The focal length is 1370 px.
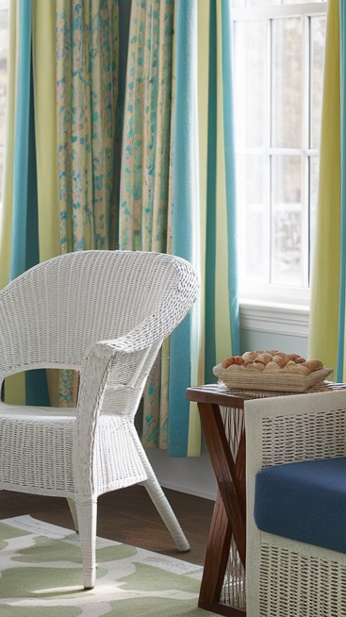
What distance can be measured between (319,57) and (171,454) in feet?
4.93

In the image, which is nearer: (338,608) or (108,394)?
(338,608)

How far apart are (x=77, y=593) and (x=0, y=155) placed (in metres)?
2.04

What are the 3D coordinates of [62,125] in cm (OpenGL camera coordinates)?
(-41, 68, -508)

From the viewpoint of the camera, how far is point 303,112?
15.6 ft

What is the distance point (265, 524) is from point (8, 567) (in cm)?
110

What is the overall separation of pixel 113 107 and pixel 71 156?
28 centimetres

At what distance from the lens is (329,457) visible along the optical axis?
3368 millimetres

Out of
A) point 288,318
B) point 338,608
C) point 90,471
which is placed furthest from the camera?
point 288,318

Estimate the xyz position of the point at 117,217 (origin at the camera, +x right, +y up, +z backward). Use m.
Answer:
(-0.22, 0.36, -5.34)

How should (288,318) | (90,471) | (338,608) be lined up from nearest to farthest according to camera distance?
(338,608)
(90,471)
(288,318)

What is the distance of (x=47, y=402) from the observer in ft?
17.0

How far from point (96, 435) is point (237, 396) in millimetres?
524

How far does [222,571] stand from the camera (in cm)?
362

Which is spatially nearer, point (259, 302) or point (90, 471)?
point (90, 471)

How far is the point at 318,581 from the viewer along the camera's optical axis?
309 cm

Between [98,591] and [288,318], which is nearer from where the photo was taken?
[98,591]

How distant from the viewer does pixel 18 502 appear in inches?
194

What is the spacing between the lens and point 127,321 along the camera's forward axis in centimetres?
424

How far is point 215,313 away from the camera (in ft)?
16.0

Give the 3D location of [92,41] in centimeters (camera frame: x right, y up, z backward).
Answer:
(-30, 100, -512)

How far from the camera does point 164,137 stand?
491 cm

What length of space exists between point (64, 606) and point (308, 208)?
1.75 m
